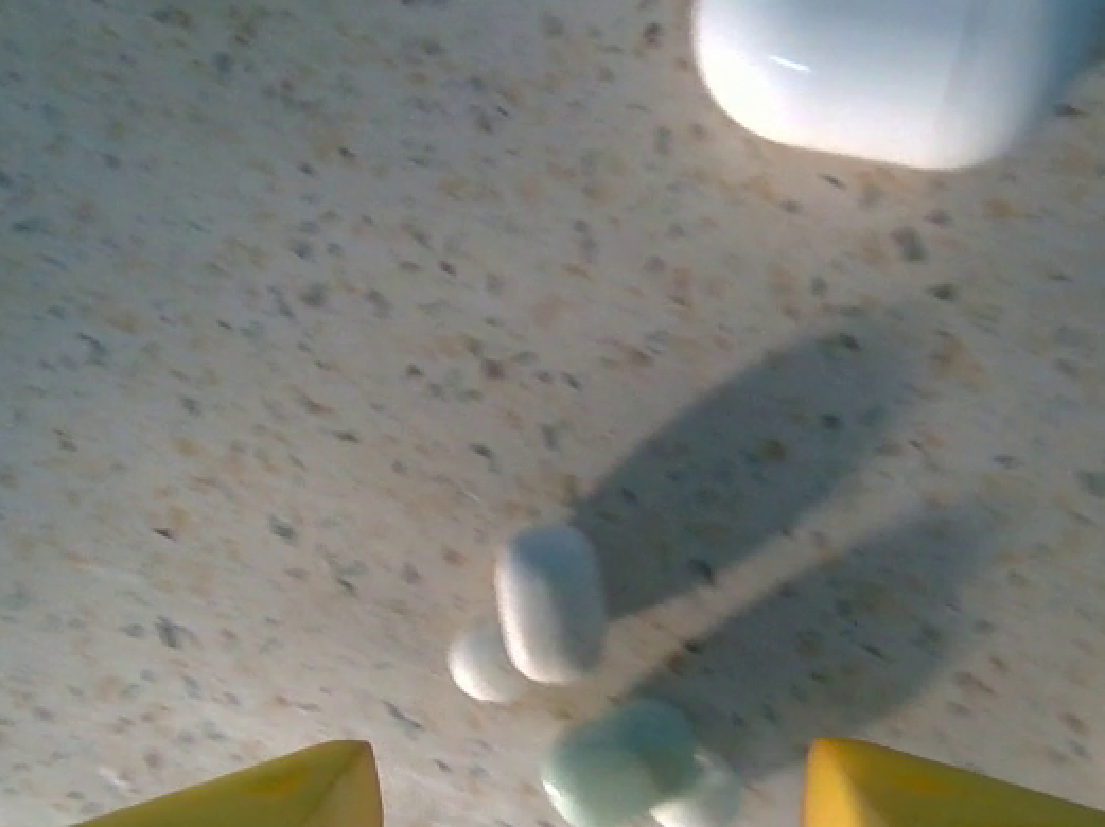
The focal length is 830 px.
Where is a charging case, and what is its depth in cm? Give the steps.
Location: (910, 62)
Edges: (698, 63), (1084, 63)
Size in the image = 1084 - 698 = 386 px
True size ≈ 4.3 cm
Distance from the camera = focal length · true size / size in the image = 830 · 4.3 / 386 = 9.2 cm
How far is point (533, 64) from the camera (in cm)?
11.4
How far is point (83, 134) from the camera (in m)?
0.125
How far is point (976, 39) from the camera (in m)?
0.087
